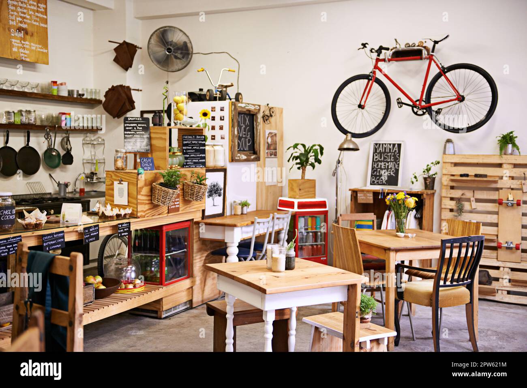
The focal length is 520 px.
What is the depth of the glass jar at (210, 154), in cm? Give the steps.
Opposite edges: (210, 144), (210, 167)
Physical span ≈ 25.6 cm
Span in pixels = 167 − 144 = 23 px
Distance from the camera = focal length × physical span / span in pixels = 520 × 25.6 / 23 = 578.8 cm
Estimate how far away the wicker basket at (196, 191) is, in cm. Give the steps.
Opposite edges: (183, 190), (207, 190)
Physical span ≈ 24.2 cm
Span in pixels = 207 − 183 = 24 px
Distance from the camera = focal length × physical span / span in pixels = 520 × 24.2 / 24 = 524.3 cm
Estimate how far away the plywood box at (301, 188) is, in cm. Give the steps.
Opposite edges: (287, 188), (316, 188)
Physical span ≈ 36.0 cm
Span in pixels = 316 − 287 = 29 px
Distance from the camera = focal length × physical span / span in pixels = 520 × 36.0 / 29 = 645.5 cm
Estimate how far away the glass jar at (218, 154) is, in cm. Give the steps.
Opposite edges: (218, 144), (220, 167)
Physical span ≈ 25.5 cm
Span in pixels = √((220 − 218)² + (167 − 144)²) = 23 px
Distance from the camera = focal length × physical span / span in pixels = 520 × 25.5 / 23 = 576.5 cm
